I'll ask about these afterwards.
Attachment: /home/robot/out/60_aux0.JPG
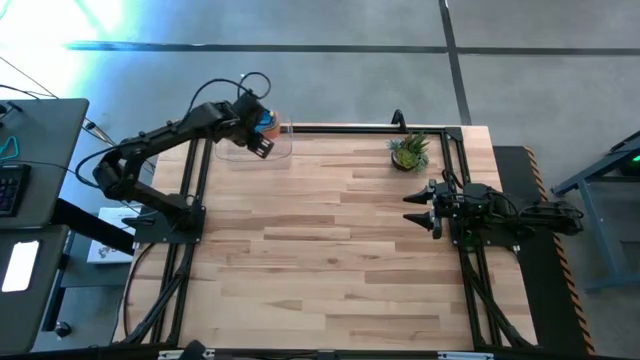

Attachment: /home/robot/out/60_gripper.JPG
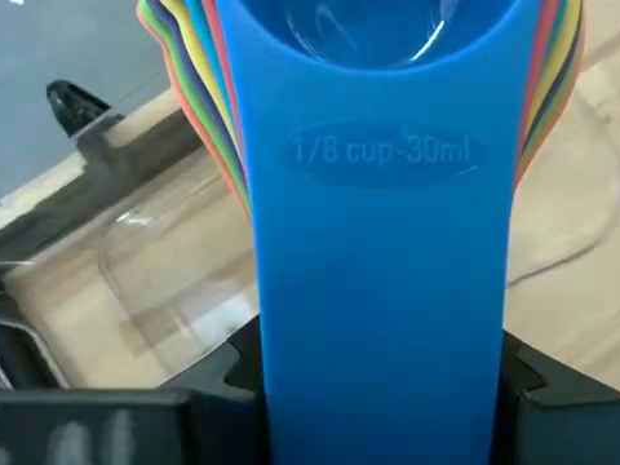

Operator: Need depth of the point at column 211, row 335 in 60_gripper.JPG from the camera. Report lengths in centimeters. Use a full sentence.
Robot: The point at column 211, row 335 in 60_gripper.JPG sits 26.9 centimetres from the camera.
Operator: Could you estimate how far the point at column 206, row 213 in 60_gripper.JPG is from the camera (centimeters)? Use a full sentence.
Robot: From the look of it, the point at column 206, row 213 in 60_gripper.JPG is 27.5 centimetres from the camera.
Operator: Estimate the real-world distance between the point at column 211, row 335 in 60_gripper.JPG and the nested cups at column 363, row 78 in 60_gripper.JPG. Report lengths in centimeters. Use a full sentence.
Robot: Measured in 3D, the distance from the point at column 211, row 335 in 60_gripper.JPG to the nested cups at column 363, row 78 in 60_gripper.JPG is 24.5 centimetres.
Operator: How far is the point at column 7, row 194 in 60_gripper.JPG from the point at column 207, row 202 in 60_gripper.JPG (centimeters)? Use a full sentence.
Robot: distance from the point at column 7, row 194 in 60_gripper.JPG to the point at column 207, row 202 in 60_gripper.JPG is roughly 12.2 centimetres
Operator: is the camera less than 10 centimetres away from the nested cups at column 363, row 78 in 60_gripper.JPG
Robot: Yes.
